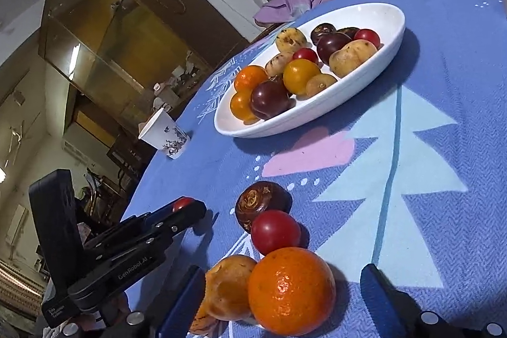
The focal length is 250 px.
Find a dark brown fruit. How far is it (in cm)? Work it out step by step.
Location: (260, 203)
Edge pixels: (235, 215), (286, 190)
Apparent span = sqrt((286 - 235)**2 + (215 - 190)**2) = 57 px
Actual span ~ 4.2 cm
Distance from the camera = focal length * actual span / apparent span = 250 * 4.2 / 57 = 18.4 cm
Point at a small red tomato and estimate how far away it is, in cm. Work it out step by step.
Location: (275, 232)
Edge pixels: (251, 236), (298, 224)
Apparent span = sqrt((298 - 251)**2 + (236 - 224)**2) = 49 px
Actual span ~ 2.9 cm
Distance from the camera = focal length * actual span / apparent span = 250 * 2.9 / 49 = 14.8 cm
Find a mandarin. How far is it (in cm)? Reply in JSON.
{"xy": [291, 291], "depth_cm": 10.2}
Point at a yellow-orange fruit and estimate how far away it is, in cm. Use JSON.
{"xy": [228, 291], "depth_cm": 13.1}
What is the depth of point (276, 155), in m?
0.228
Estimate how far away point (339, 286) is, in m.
0.127
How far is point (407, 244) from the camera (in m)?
0.115
